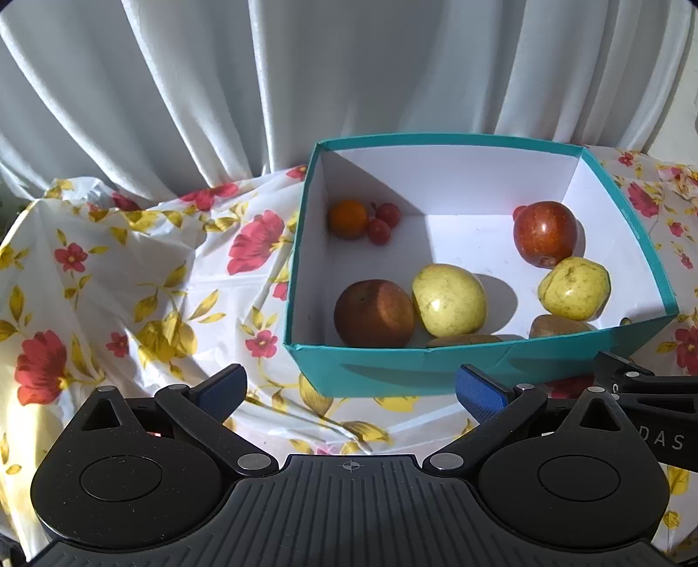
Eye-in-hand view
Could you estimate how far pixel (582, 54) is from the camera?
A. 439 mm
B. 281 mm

B.

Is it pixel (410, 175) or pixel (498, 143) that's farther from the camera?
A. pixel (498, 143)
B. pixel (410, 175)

B.

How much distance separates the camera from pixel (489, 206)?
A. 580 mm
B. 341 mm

B.

